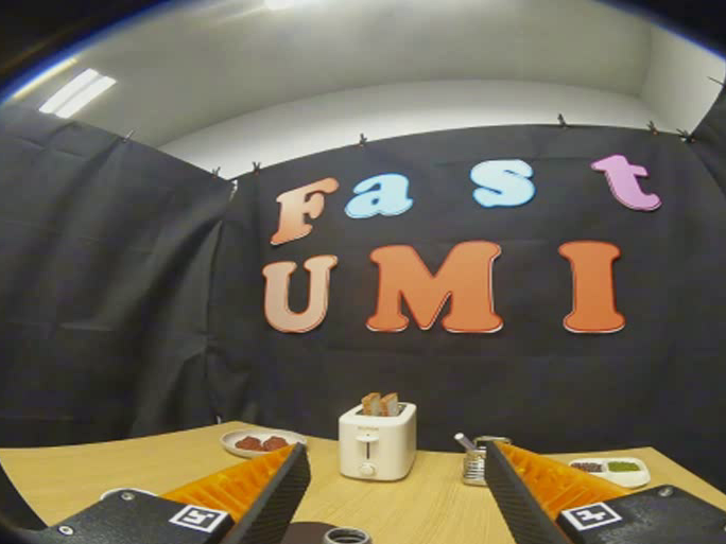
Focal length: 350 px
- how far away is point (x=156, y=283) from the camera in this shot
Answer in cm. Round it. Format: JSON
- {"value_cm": 108}
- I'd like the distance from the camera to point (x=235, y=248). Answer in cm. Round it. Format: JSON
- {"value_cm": 135}
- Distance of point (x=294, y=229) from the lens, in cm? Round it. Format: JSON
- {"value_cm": 132}
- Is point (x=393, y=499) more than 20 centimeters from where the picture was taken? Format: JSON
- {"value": true}
